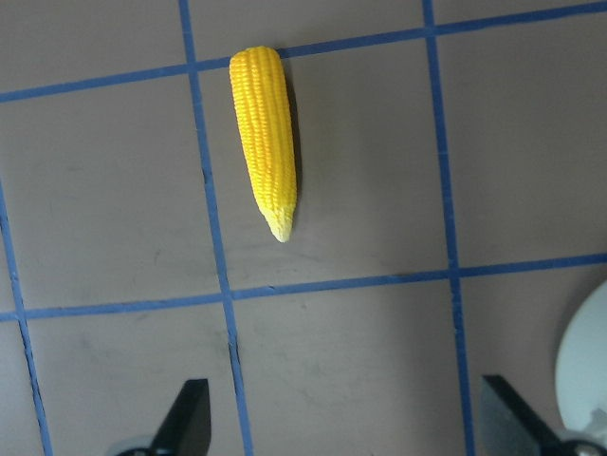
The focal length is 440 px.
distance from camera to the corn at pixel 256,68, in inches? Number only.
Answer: 15.7
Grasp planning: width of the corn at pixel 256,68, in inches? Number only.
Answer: 1.9
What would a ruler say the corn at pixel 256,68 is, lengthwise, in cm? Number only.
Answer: 18.4
